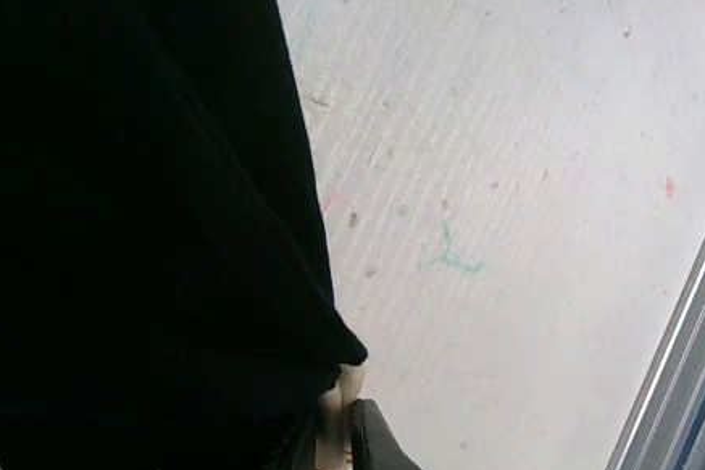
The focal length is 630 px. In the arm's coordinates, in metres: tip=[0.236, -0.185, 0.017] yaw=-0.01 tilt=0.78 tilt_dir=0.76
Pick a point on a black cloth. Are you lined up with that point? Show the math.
Black cloth: at (86, 252)
Spot straight below the gripper: (332, 406)
Error right in the picture ≈ -0.046 m
Error up in the picture ≈ 0.042 m
Picture right, in the arm's axes = (cos(yaw), sin(yaw)) = (cos(-0.01), sin(-0.01)) = (1.000, -0.010)
Picture up, in the arm's axes = (-sin(yaw), cos(yaw)) = (0.010, 1.000)
Move = error right × picture right + error up × picture up = -0.046 × (1.000, -0.010) + 0.042 × (0.010, 1.000) = (-0.046, 0.042) m
Target = tip + move = (0.236, -0.185) + (-0.046, 0.042) = (0.190, -0.143) m
Distance to move = √((-0.046)² + 0.042²) = 0.062 m
Lined up (within 0.02 m)? 0.062 ≥ 0.02, so no
